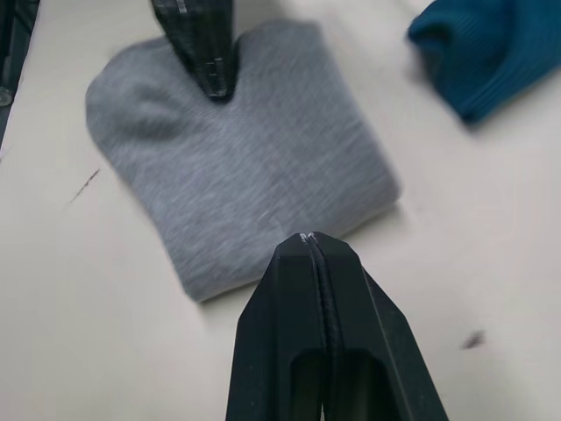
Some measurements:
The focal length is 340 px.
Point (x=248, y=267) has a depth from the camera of 10.9 centimetres.
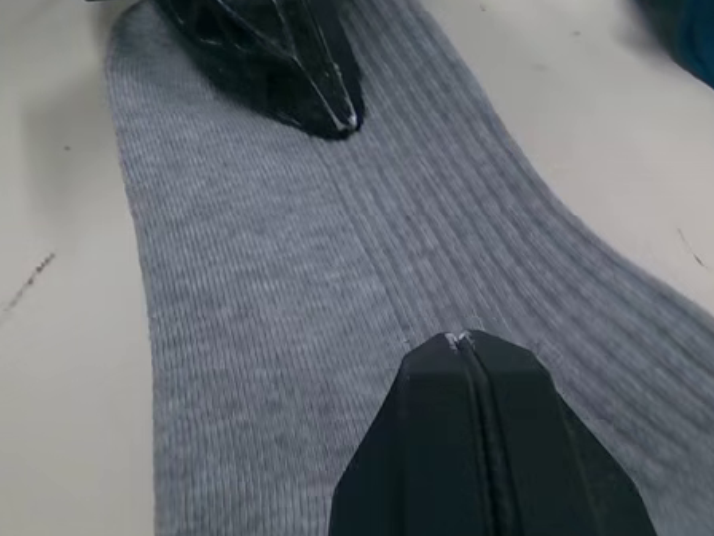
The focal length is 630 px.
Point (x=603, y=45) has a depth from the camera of 14.6 centimetres.
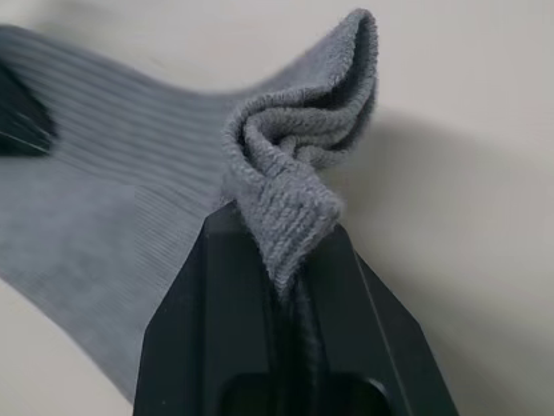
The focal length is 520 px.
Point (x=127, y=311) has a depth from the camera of 12.6 centimetres.
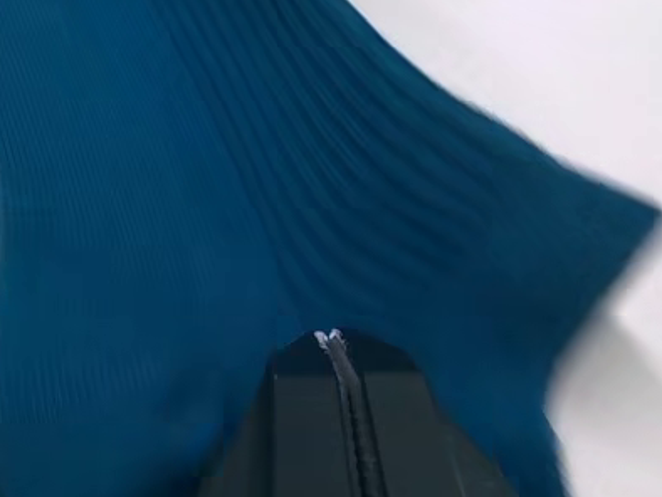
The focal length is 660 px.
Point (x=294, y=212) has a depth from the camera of 11.8 centimetres.
